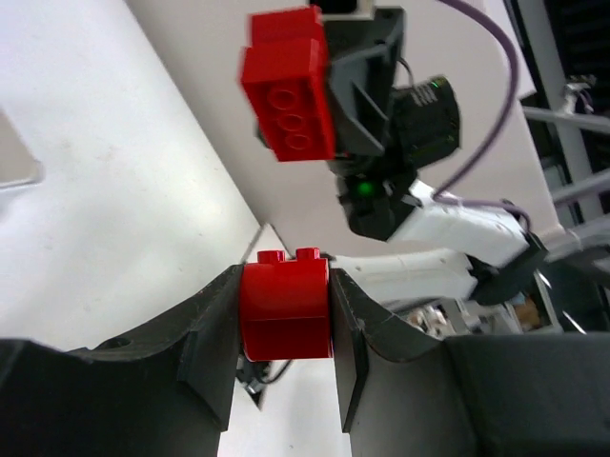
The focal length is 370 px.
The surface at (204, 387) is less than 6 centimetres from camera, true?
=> no
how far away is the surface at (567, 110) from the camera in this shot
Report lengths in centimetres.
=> about 133.0 centimetres
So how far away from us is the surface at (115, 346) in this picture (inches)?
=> about 2.8 inches
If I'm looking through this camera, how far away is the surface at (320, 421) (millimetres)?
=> about 631 millimetres
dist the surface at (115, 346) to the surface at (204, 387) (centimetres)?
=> about 2.3 centimetres
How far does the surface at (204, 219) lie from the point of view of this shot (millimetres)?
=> about 568 millimetres
